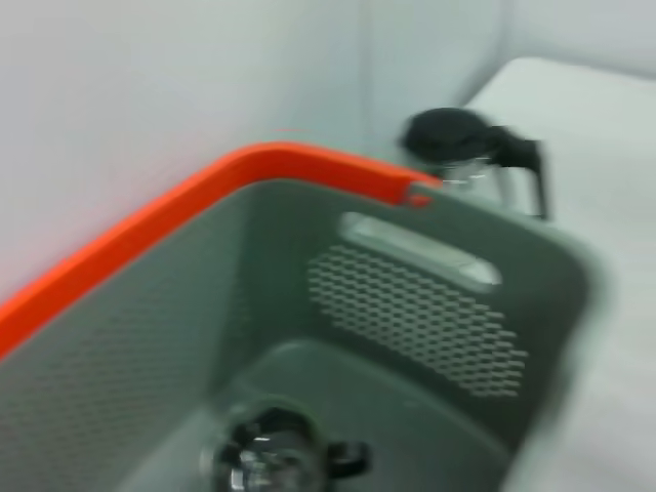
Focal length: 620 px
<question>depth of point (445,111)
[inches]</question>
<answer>Around 22.2 inches.</answer>
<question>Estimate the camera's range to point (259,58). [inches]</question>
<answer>Around 17.4 inches.</answer>
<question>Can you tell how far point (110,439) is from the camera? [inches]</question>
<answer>Around 17.2 inches.</answer>
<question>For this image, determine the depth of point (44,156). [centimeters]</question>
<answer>Around 33.5 centimeters.</answer>
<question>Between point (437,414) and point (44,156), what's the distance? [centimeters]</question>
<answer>Around 32.2 centimeters.</answer>
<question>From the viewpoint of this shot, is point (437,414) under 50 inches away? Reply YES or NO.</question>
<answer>YES.</answer>
